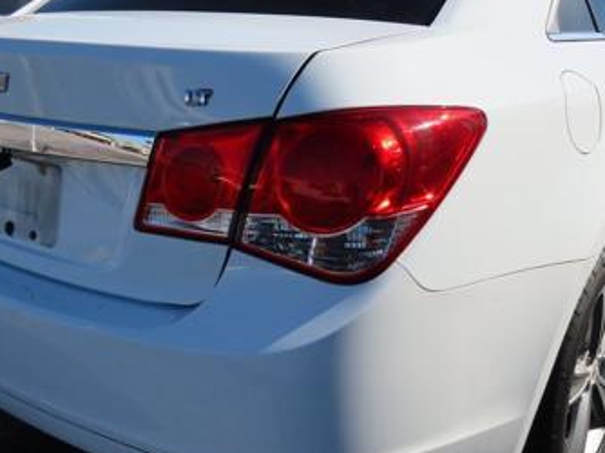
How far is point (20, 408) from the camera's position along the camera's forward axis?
170 centimetres

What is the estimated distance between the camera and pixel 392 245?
1309mm

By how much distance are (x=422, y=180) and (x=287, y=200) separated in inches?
9.1

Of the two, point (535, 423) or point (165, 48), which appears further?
point (535, 423)

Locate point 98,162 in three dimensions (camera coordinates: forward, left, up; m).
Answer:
(1.49, 0.37, 0.12)

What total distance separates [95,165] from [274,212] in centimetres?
39

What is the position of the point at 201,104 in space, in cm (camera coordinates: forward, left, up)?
(137, 17, 21)

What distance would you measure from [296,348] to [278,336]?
4 cm

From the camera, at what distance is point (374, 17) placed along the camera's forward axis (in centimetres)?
165

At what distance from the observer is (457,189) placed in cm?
137

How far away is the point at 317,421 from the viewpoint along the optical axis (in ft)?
4.33

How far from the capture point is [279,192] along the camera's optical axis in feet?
4.34

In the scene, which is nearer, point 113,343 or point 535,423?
point 113,343

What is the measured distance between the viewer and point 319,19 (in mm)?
1670

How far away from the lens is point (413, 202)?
1326 mm

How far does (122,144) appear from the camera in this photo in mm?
1441

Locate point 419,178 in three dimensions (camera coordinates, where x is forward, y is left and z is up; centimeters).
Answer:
(133, -20, 8)

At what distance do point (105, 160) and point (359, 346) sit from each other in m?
0.58

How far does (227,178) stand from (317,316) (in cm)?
28

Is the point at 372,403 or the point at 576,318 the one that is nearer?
the point at 372,403

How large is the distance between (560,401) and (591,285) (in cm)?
26
